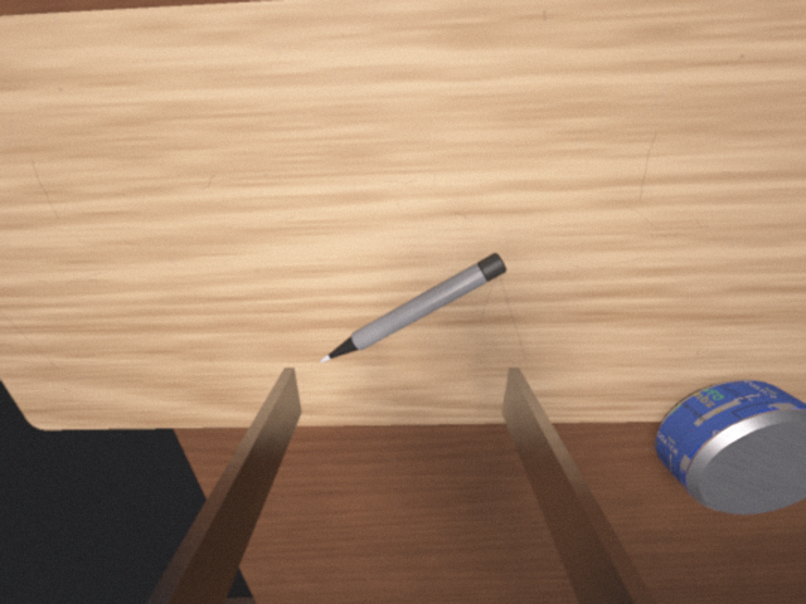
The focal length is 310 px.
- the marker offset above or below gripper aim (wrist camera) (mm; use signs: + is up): +4
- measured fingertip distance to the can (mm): 207
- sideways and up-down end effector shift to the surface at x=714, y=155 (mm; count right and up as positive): [+152, +79]
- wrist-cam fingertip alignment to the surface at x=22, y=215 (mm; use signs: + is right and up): [-206, +49]
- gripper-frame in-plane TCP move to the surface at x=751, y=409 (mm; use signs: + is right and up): [+198, -53]
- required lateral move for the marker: right
